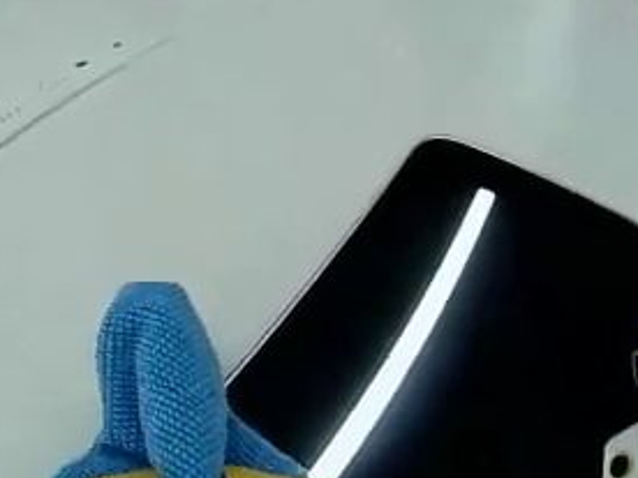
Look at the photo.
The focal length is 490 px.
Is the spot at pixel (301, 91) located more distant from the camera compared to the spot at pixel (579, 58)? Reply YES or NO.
NO
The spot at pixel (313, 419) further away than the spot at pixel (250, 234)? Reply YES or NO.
NO
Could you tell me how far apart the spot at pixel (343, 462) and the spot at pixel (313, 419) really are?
1.7 cm
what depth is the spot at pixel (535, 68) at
32.0 cm
